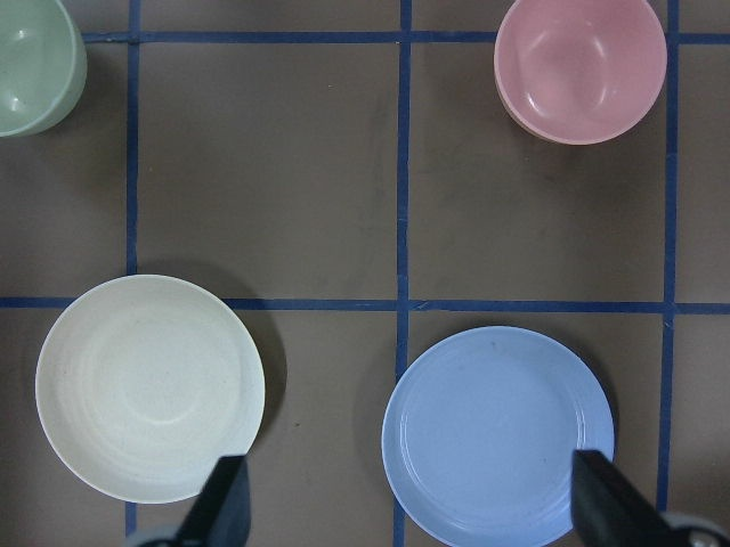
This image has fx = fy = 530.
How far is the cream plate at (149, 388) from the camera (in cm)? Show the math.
Real size ≈ 20.4 cm
Edge pixels: (61, 459), (235, 314)
Apparent size = √((235 − 61)² + (459 − 314)²) = 226 px
Depth = focal length × real size / apparent size = 530 × 20.4 / 226 = 47.8 cm
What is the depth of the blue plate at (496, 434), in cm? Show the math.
Real size ≈ 20.3 cm
Edge pixels: (381, 436), (615, 436)
Apparent size = 615 − 381 = 234 px
Depth = focal length × real size / apparent size = 530 × 20.3 / 234 = 46.0 cm
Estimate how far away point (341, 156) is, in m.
0.48
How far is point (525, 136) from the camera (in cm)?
47.6
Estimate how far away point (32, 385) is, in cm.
48.9
